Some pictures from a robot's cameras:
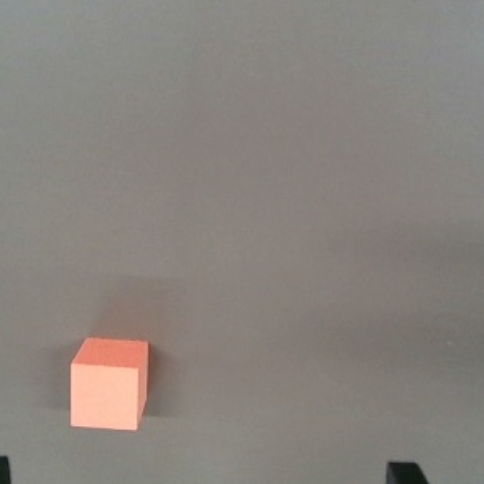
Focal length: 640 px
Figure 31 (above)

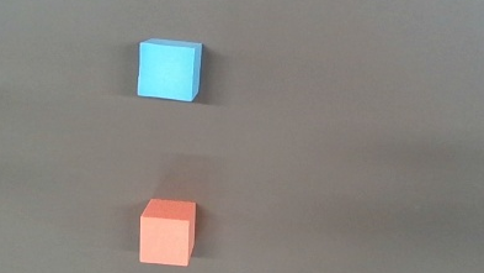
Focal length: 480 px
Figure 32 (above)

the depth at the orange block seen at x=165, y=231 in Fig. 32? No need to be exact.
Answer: ~58 centimetres
